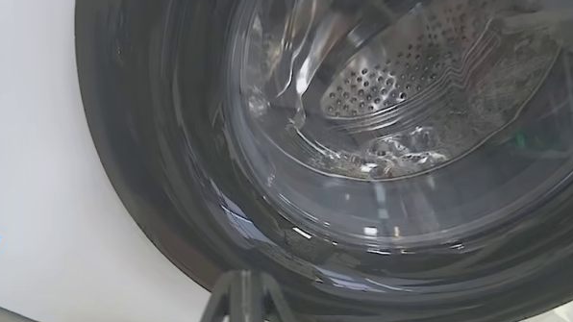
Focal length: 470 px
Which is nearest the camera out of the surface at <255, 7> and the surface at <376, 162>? The surface at <255, 7>.
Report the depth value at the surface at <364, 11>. 35.6 cm.
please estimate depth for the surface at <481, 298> 42.0 cm.
